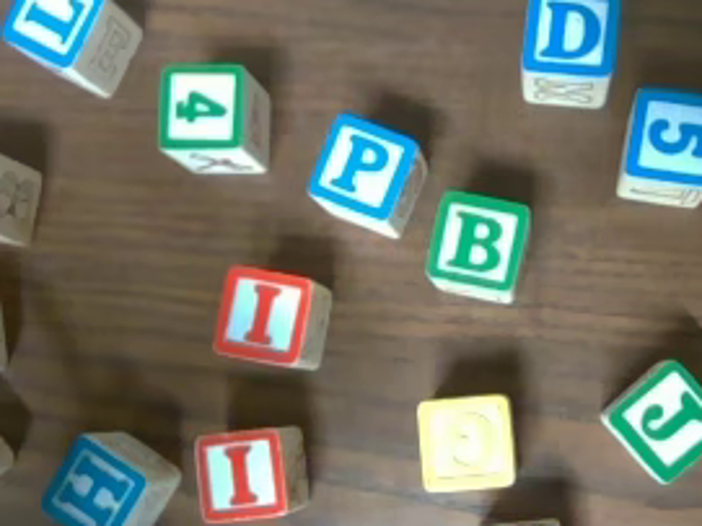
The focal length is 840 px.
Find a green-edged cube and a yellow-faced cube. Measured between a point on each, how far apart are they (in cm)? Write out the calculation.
Green-edged cube: pixel (664, 418), depth: about 27.3 cm
Yellow-faced cube: pixel (467, 457), depth: about 27.8 cm
Gap in the image plane: about 6.5 cm
Depth gap = 27.8 - 27.3 = 0.5 cm
Distance = sqrt(gap in the image plane^2 + depth gap^2) = sqrt(6.5^2 + 0.5^2) = 6.5 cm
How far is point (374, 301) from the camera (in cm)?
31.2
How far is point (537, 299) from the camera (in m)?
0.31
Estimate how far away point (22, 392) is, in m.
0.32
